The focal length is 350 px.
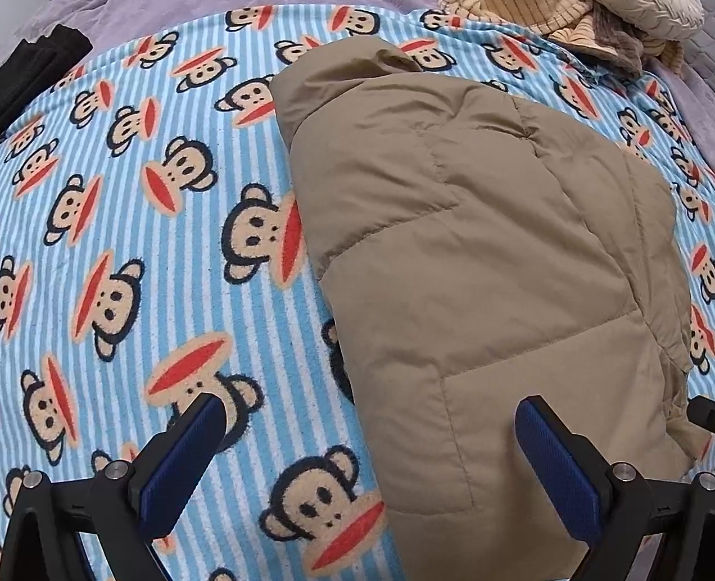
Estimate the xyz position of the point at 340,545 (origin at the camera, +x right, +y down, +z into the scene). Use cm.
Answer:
(-1.2, 16.2, 17.6)

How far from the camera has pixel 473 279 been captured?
0.484ft

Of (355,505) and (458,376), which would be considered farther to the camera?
(355,505)

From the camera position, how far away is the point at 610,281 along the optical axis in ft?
0.454

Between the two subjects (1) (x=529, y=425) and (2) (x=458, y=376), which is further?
(2) (x=458, y=376)

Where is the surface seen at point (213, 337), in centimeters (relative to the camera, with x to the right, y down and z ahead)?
(-9.9, 3.2, 22.4)

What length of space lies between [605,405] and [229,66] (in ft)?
1.537

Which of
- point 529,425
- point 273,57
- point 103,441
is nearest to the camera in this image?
point 529,425

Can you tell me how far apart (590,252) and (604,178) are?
0.190 feet

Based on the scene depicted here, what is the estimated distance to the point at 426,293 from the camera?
0.485 feet

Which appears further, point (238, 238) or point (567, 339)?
point (238, 238)

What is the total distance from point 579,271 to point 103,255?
34.2cm

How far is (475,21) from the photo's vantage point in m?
0.384

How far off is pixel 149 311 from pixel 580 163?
0.308 meters

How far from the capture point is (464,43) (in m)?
0.382

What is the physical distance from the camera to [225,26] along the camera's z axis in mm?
354

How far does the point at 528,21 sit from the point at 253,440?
73.2cm

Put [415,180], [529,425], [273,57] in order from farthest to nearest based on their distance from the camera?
[273,57] > [415,180] > [529,425]

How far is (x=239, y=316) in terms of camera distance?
0.232 m

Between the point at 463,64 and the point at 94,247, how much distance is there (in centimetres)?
48.4

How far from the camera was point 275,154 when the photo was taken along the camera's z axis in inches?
11.26

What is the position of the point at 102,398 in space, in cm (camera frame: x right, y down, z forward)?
(-19.2, 7.9, 19.9)

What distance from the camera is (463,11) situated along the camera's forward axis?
1.322 ft
